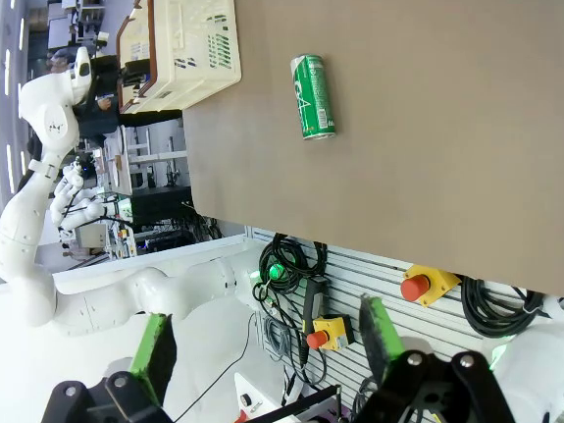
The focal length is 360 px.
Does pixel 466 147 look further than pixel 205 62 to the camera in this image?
No

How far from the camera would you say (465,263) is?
409 millimetres

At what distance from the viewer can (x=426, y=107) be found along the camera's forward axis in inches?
16.49

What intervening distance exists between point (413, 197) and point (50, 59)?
7385mm

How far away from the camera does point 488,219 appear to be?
0.38 metres

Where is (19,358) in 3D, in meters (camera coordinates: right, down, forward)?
(-1.286, 0.722, 1.290)

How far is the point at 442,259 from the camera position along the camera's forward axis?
0.44 m

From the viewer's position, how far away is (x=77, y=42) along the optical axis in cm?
562.7

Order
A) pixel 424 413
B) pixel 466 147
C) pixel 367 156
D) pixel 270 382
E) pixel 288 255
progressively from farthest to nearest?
pixel 270 382, pixel 288 255, pixel 424 413, pixel 367 156, pixel 466 147

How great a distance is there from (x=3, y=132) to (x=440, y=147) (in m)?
5.97

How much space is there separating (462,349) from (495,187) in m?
0.35

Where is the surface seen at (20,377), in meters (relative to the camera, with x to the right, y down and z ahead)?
(-1.304, 0.829, 1.283)

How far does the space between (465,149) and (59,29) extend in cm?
758.0

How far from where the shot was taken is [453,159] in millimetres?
401

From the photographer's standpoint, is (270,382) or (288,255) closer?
(288,255)

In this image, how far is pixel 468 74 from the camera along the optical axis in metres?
0.36

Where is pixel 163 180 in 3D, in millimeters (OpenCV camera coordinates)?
(-1462, -390, 4195)

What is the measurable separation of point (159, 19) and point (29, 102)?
33.2 cm

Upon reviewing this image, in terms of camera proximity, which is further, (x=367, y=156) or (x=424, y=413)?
(x=424, y=413)

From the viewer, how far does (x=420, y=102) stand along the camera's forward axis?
42.4cm

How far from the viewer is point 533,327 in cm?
42.4

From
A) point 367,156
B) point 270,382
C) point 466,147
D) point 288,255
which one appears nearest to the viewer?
point 466,147

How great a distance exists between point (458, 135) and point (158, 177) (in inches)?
164.63
